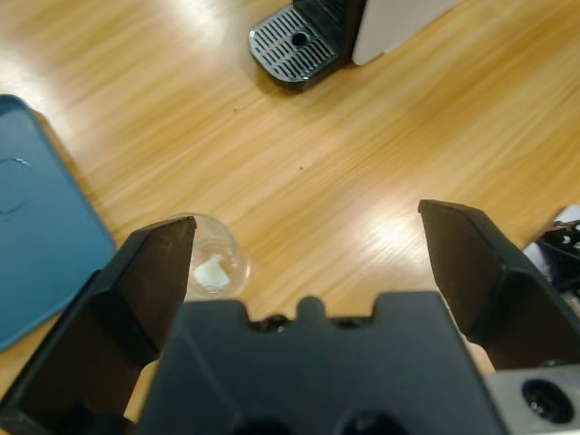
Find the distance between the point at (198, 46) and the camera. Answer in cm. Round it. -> 35
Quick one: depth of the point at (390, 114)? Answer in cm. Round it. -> 34
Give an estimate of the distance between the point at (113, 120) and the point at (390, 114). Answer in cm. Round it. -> 31
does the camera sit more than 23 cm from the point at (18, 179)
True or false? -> true
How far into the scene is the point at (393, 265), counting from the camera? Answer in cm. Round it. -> 30
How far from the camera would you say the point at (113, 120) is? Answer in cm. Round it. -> 33
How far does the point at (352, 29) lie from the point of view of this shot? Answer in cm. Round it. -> 30
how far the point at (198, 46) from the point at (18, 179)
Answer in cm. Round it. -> 24
